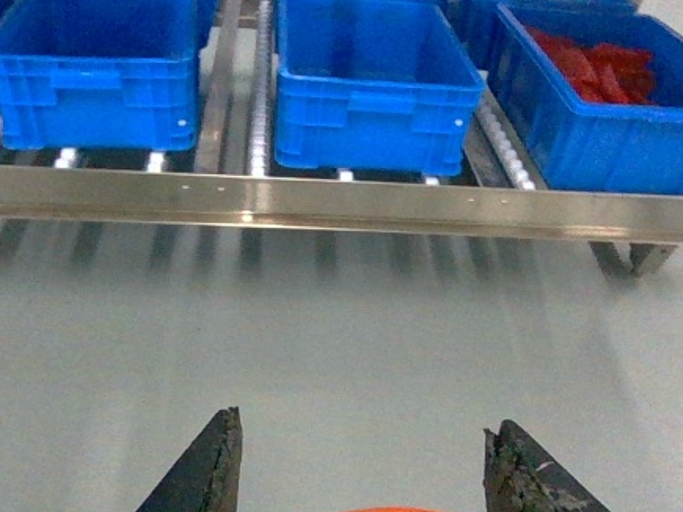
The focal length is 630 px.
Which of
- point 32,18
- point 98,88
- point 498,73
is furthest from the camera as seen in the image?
point 498,73

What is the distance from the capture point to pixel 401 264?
1422 mm

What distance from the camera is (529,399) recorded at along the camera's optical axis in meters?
1.215

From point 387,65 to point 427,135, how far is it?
0.414 metres

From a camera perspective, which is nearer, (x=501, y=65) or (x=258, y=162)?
(x=258, y=162)

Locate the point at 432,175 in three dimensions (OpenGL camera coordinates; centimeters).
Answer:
(15.5, 13.9, -109.9)

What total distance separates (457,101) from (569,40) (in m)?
0.555

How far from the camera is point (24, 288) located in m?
1.247

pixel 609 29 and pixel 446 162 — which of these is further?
pixel 609 29

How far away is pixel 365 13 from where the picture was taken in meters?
1.319

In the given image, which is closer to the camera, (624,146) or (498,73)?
(624,146)

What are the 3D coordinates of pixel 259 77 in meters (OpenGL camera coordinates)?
(-0.178, 0.385, -1.349)

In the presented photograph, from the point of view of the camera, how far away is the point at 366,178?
3.787 ft

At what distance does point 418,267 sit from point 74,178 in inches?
30.05

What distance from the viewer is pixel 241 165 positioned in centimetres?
117.2

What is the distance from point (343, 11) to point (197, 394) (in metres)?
0.829

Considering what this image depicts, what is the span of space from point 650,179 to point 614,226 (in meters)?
0.110

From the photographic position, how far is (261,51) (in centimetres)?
146.6

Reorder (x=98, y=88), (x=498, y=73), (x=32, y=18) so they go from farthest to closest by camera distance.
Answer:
(x=498, y=73) → (x=32, y=18) → (x=98, y=88)

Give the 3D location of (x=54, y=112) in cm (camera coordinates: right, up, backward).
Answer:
(-46.4, 23.2, -98.3)

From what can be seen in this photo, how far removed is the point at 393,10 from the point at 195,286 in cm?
71.1

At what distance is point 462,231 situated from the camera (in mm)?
1077

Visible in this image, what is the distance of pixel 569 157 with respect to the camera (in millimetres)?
1081
